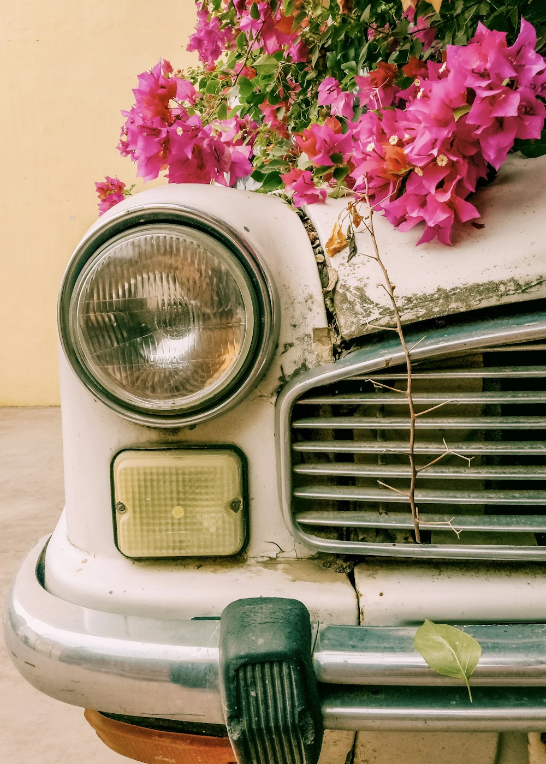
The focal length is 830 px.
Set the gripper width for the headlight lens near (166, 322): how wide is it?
~7.9 inches.
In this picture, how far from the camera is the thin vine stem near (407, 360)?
~29.5 inches.
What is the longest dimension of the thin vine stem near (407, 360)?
~13.3 inches.
